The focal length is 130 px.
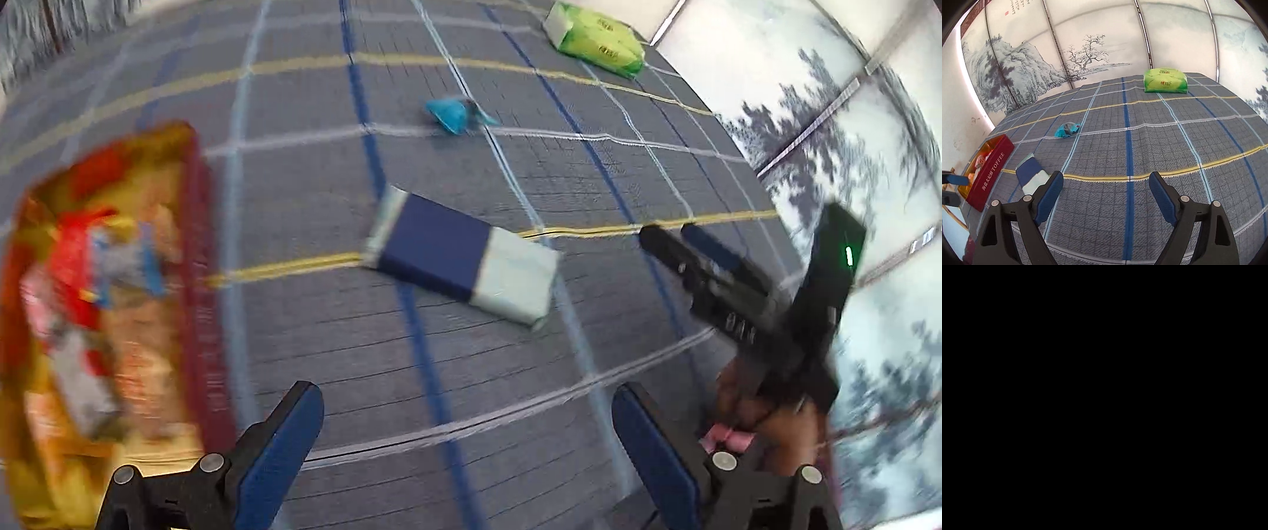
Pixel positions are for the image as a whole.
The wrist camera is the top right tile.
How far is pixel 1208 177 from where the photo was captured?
0.119 m

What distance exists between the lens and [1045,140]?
0.936 ft

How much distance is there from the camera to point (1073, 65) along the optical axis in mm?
638

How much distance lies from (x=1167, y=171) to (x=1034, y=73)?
888 millimetres

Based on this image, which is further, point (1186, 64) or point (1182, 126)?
point (1186, 64)

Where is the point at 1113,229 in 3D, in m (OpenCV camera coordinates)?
(0.009, 0.100, 0.111)

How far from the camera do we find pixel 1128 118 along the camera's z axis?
26.6 centimetres

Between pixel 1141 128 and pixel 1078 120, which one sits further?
pixel 1078 120

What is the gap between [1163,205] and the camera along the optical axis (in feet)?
0.241

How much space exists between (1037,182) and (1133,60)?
2.267 ft

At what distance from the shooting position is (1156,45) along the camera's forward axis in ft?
1.623

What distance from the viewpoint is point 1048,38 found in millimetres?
510

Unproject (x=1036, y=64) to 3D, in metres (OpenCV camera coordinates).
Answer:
(-0.443, -0.474, 0.616)

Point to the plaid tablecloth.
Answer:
(1146, 143)

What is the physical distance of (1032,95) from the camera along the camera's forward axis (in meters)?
0.756

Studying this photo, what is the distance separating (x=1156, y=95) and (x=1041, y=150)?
333mm

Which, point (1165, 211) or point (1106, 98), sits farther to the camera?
point (1106, 98)

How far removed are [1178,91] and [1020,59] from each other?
0.918 metres
